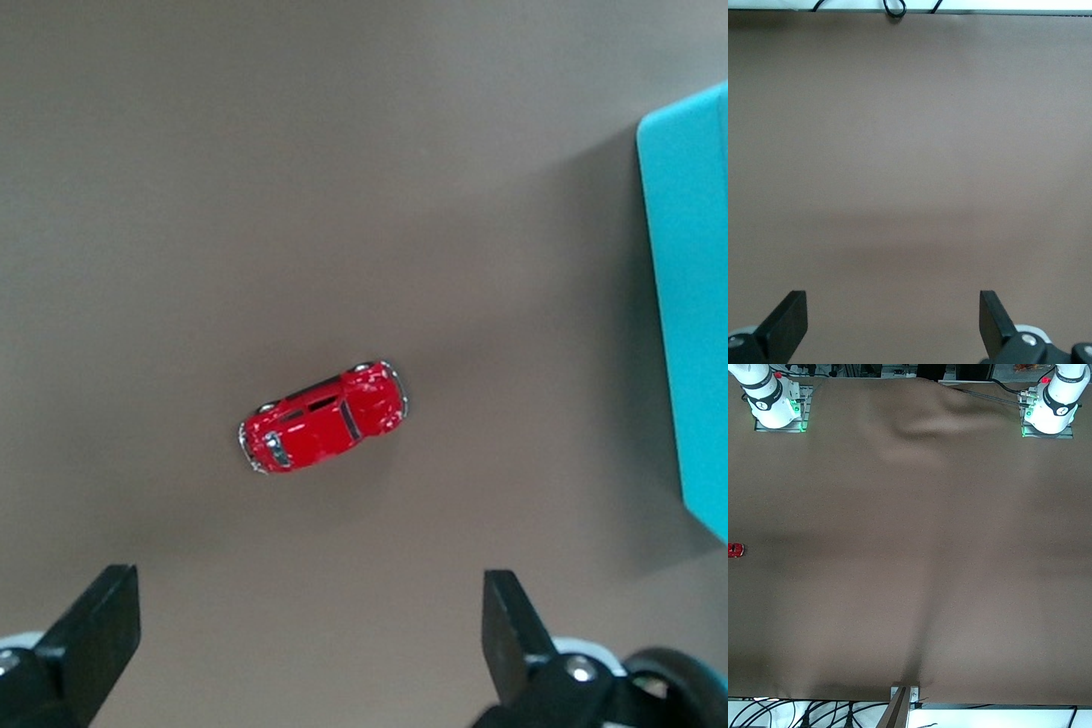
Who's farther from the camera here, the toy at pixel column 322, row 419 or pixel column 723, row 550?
pixel column 723, row 550
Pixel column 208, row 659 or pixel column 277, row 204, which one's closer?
pixel column 277, row 204
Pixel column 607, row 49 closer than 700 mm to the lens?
Yes.
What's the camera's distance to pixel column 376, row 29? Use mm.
350
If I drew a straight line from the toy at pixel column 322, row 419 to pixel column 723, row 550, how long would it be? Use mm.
362
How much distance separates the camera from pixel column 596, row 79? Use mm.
377
